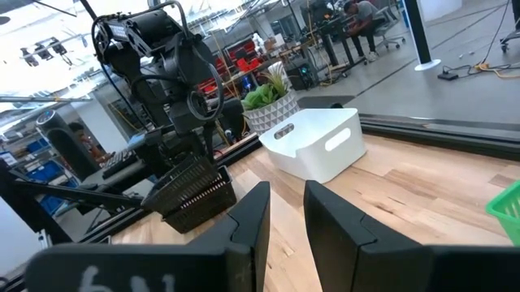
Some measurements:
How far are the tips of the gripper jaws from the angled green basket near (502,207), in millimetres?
About 219 millimetres.
